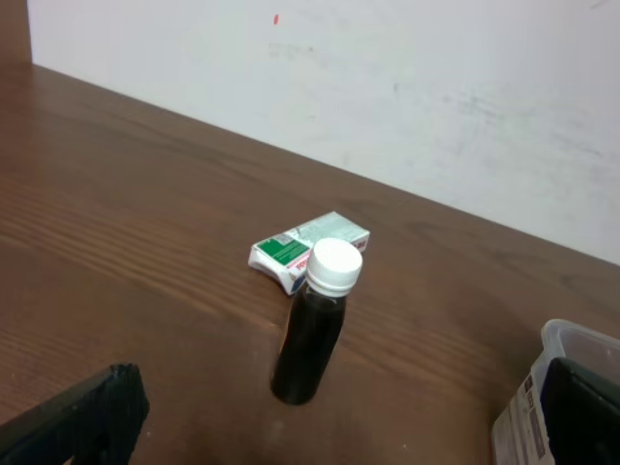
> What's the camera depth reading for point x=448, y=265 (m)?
0.472
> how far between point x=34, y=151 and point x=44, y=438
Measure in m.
0.479
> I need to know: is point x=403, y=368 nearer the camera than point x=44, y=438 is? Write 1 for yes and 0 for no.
0
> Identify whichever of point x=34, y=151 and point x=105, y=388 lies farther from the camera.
point x=34, y=151
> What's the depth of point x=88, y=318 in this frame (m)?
0.297
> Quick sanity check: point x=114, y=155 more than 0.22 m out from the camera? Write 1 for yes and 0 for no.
1
